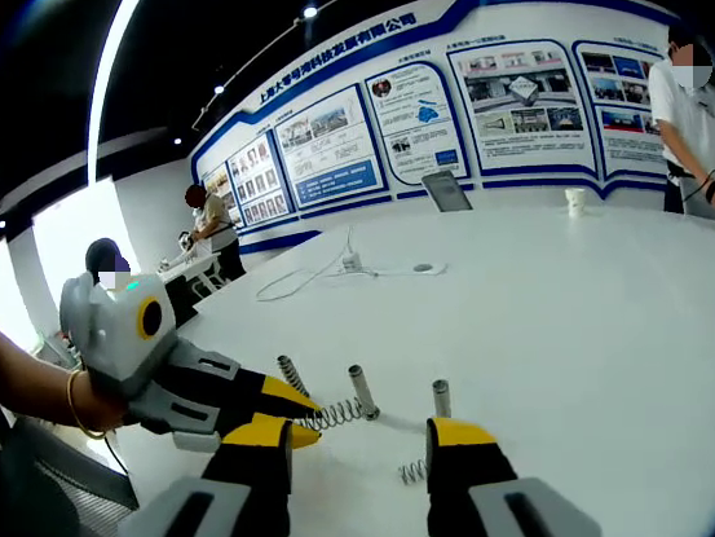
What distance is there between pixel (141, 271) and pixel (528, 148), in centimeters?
530.8 centimeters
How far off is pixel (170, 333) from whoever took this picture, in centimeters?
16.0 centimeters
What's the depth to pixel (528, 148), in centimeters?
158.9 centimeters
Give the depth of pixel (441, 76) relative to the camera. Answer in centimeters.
168.1 centimeters
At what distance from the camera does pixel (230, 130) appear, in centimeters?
313.3 centimeters
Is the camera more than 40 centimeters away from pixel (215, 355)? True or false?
false
